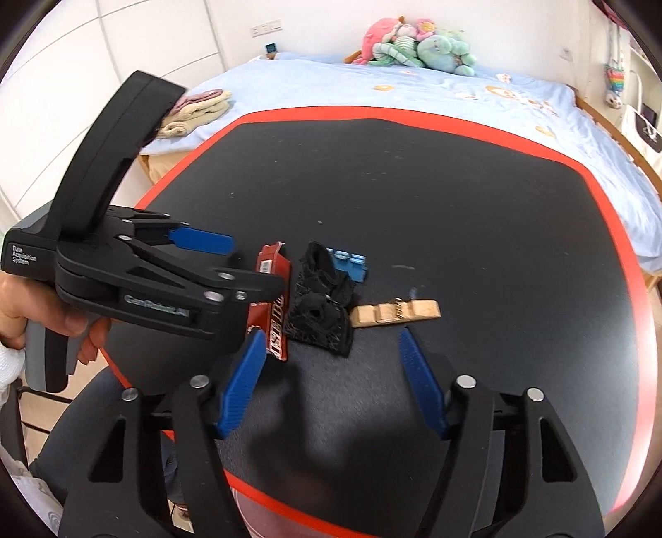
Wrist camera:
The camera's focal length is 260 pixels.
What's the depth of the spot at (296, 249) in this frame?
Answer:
roughly 21.0 cm
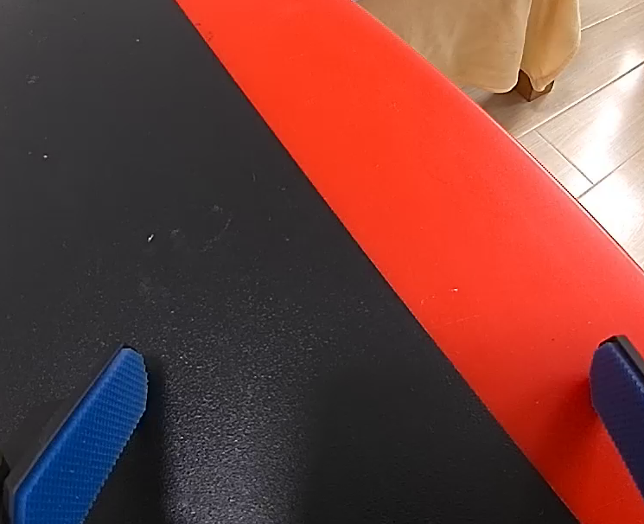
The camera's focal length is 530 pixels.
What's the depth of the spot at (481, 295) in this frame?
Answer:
roughly 12.0 cm
